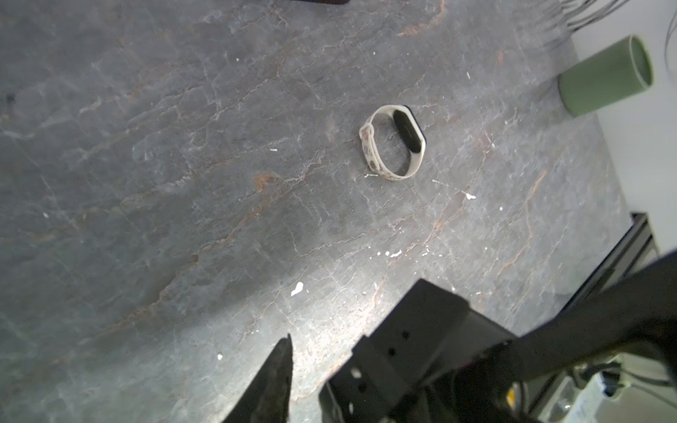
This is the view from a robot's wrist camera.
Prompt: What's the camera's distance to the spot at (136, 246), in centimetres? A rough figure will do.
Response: about 15 centimetres

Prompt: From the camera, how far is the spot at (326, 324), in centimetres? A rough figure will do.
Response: about 19 centimetres

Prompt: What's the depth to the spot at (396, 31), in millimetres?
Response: about 262 millimetres

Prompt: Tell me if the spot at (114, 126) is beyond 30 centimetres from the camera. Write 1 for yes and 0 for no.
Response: 0

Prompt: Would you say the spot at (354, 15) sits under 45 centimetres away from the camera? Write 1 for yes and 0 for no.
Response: 1

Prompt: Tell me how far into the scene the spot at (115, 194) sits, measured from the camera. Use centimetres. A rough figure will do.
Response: about 15 centimetres

